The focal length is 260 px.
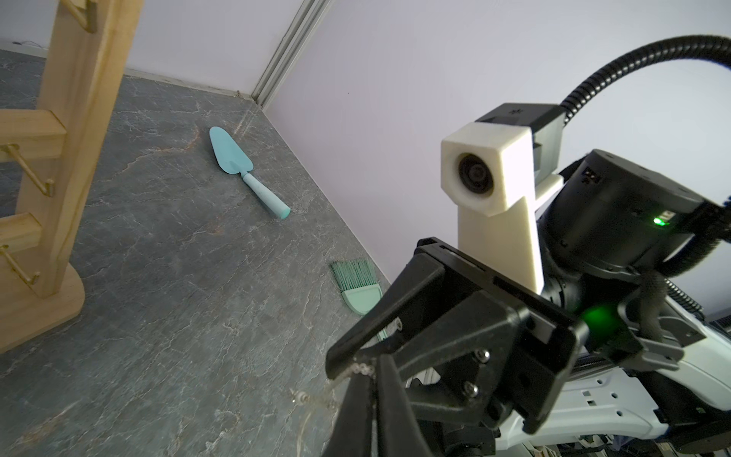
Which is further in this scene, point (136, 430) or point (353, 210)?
point (353, 210)

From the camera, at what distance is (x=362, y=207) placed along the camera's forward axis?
69.5 centimetres

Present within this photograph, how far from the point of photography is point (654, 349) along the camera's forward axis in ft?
0.506

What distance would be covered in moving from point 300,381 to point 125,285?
232mm

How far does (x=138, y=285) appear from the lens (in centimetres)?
28.3

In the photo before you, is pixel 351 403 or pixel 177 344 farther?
pixel 177 344

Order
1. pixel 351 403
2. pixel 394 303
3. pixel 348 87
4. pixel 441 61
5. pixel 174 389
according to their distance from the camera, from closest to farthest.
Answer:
1. pixel 351 403
2. pixel 394 303
3. pixel 174 389
4. pixel 441 61
5. pixel 348 87

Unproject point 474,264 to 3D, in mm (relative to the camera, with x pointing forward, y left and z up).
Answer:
(136, -56, -19)

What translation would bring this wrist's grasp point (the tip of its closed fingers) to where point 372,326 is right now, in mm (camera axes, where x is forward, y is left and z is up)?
(28, -2, 5)

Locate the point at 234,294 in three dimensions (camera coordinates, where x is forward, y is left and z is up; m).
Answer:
(0.354, 0.185, -0.090)

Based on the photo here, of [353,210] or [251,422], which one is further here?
[353,210]

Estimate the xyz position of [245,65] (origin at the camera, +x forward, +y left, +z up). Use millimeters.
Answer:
(628, 302, 366)

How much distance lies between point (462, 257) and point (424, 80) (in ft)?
1.818

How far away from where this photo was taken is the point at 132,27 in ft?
0.413

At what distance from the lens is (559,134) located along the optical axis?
10.5 cm

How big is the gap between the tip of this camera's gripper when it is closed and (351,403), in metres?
0.025

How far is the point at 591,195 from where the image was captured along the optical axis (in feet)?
0.442

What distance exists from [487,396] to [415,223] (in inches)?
21.75

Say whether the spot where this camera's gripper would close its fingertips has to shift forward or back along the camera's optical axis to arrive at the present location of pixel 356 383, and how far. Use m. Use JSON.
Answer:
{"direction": "back", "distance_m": 0.017}

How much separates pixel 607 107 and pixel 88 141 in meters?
0.714

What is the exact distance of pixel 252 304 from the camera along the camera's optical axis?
0.364 metres

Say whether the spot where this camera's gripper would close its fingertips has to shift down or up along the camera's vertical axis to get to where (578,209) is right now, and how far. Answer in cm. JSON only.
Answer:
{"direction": "up", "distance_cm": 5.9}

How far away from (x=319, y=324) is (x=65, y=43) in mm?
388

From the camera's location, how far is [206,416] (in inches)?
10.35

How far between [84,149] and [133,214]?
0.210 meters

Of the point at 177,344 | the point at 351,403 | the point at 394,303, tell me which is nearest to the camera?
the point at 351,403

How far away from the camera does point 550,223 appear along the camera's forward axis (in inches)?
6.04
